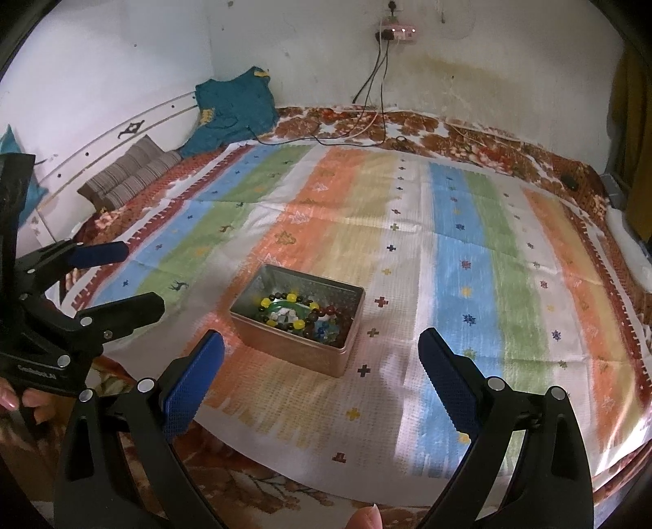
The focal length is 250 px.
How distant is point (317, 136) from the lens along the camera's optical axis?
0.848 m

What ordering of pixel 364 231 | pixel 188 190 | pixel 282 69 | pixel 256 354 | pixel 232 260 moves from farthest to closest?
pixel 282 69
pixel 188 190
pixel 364 231
pixel 232 260
pixel 256 354

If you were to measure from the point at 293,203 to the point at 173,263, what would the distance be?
0.943 feet

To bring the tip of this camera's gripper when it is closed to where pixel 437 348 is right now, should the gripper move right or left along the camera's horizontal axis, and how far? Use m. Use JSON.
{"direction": "right", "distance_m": 0.046}

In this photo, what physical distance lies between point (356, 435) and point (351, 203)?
17.55 inches

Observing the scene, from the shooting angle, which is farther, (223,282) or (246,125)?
(246,125)

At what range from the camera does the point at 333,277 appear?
395 mm

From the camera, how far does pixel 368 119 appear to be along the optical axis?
91.6 cm

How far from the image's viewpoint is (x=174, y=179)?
2.311 ft

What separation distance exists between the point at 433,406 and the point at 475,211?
46.4 centimetres

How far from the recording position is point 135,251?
448 mm

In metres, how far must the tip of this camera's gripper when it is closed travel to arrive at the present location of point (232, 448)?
0.174

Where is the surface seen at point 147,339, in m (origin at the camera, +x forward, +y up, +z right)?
(0.295, -0.110, -0.266)

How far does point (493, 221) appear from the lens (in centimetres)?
48.6

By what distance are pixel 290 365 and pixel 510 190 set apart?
0.778 metres

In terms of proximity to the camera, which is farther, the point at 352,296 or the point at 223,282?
the point at 223,282

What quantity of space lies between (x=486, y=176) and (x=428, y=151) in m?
0.223

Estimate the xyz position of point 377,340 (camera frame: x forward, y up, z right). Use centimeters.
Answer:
(30.7, -9.6, 6.7)

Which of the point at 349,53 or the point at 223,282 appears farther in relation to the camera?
the point at 349,53

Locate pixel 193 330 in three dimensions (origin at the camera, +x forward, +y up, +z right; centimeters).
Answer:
(31.3, -9.2, -18.7)

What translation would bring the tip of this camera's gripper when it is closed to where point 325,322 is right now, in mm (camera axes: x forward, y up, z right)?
(197, -38, -1)

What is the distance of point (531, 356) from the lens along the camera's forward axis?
262 mm

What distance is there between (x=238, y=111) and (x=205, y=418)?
44.64 inches

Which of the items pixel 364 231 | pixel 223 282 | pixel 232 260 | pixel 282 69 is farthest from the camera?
pixel 282 69

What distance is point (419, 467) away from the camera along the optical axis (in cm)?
18.2

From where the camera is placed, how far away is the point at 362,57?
0.799 m

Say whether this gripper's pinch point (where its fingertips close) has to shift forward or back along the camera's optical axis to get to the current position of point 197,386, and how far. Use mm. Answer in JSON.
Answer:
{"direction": "back", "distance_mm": 49}
